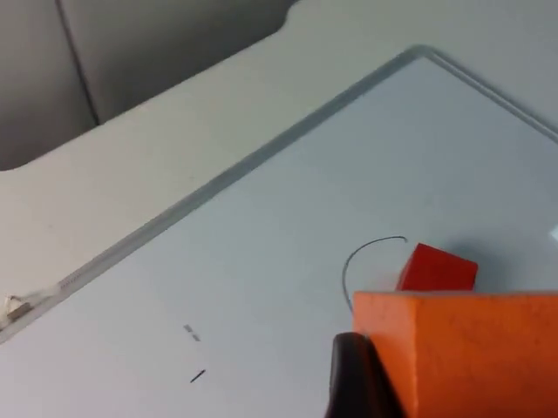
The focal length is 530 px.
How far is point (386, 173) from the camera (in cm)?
53.2
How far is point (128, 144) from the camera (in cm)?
55.5
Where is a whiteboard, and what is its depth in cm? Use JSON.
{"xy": [415, 156], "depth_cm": 54.6}
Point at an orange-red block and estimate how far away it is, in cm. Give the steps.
Pixel: (432, 269)
Opposite edges: (406, 265), (473, 282)
Apparent span = √((473 - 406)² + (282 - 265)²) = 69 px
Physical span ≈ 4.9 cm
Distance = focal length · physical span / apparent span = 530 · 4.9 / 69 = 37.6 cm
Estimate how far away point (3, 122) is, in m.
0.566
